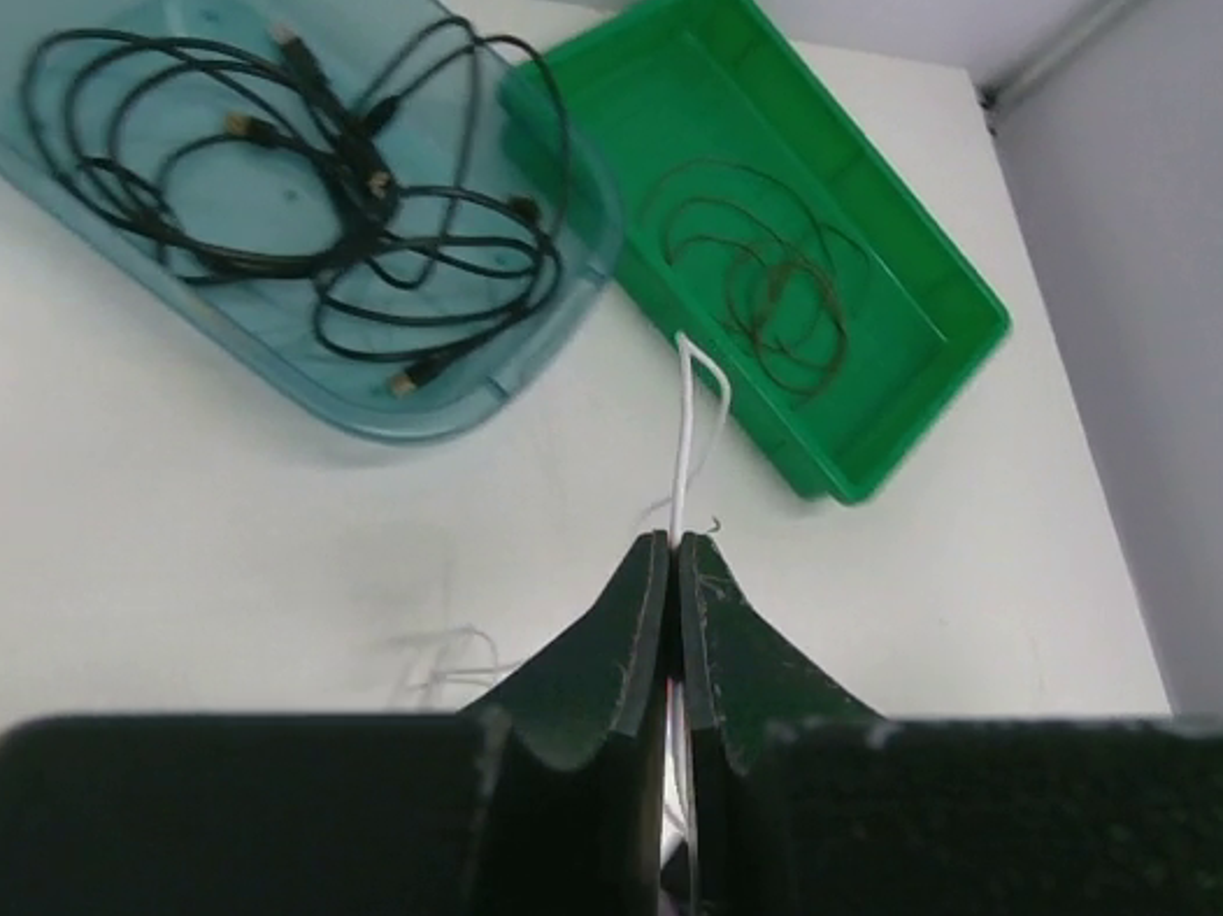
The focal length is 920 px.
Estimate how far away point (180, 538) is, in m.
0.484
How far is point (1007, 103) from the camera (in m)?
0.948
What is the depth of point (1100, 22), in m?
0.846
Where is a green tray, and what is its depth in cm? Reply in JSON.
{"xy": [687, 82], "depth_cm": 74.2}
